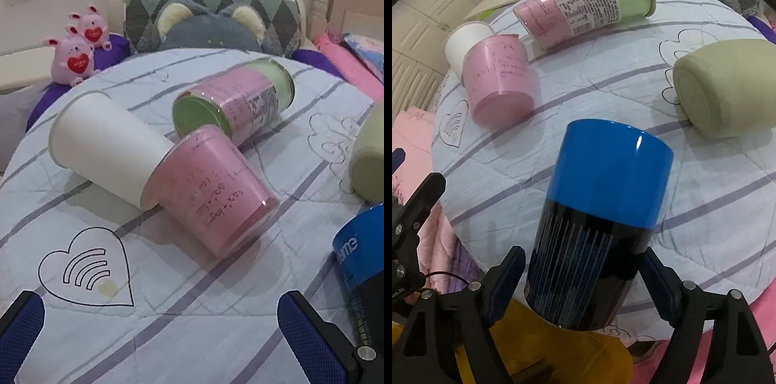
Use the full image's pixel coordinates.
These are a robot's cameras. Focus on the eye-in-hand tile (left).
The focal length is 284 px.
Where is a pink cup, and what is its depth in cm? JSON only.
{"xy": [216, 190], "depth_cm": 16.1}
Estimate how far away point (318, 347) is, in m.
0.073
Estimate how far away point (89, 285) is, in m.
0.179
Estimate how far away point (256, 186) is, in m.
0.161
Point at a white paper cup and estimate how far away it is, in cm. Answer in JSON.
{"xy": [109, 148], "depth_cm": 18.8}
